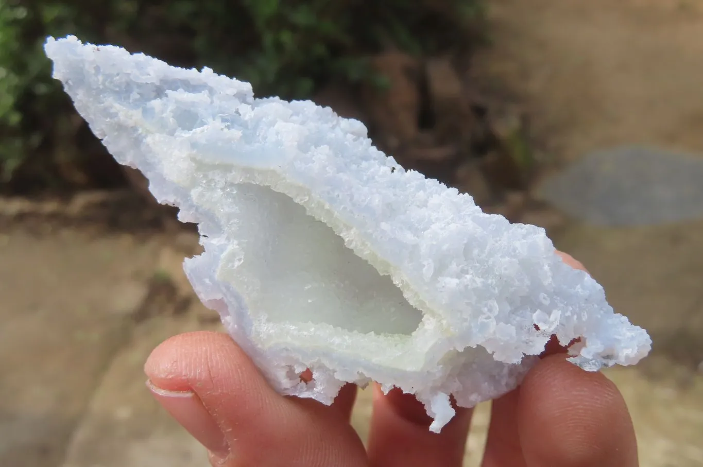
Operator: depth from camera for the druzy crystal crust
Roughly is fine.
Robot: 13 cm
Operator: For my lab report, what is the width of the druzy crystal crust? Roughly is fine.
Robot: 3 cm
Operator: Let me know the length of the druzy crystal crust. Roughly is fine.
Robot: 9 cm
